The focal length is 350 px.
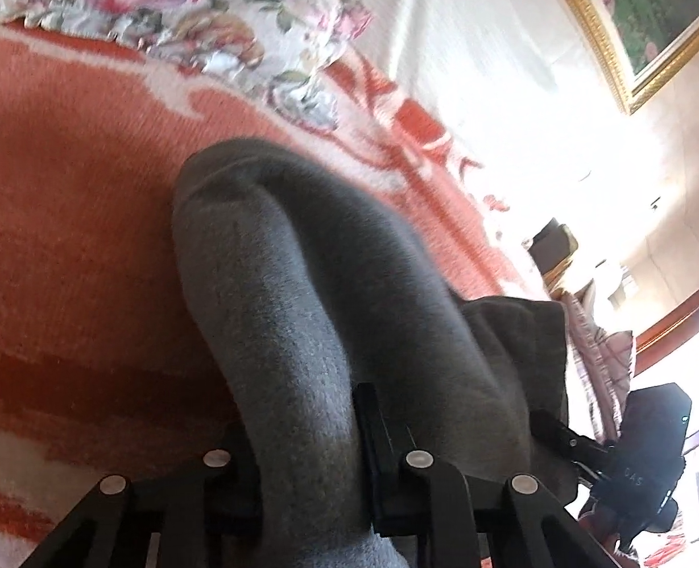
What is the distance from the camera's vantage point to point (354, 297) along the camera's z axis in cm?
14.4

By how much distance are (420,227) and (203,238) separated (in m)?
0.34

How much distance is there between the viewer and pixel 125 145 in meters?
0.18

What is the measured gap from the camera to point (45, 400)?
3.76 inches

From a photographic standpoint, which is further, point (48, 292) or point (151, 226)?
point (151, 226)

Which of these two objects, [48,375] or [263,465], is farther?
[48,375]

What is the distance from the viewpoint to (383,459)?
8.1cm

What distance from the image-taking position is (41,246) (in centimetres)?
11.9

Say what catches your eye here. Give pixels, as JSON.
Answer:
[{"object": "orange blanket", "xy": [13, 261]}, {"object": "floral pillow", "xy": [189, 5]}]

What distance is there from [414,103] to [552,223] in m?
1.00

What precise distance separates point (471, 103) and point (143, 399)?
2.339 feet

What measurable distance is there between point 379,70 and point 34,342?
1.959 ft

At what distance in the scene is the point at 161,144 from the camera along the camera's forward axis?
7.96 inches

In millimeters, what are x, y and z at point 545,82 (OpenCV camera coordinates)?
(456, -459, 609)

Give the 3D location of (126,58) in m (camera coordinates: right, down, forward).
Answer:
(-0.183, -0.198, 0.207)

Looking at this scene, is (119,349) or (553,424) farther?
(553,424)

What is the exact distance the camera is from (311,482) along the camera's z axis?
0.07 metres

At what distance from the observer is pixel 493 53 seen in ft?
1.72
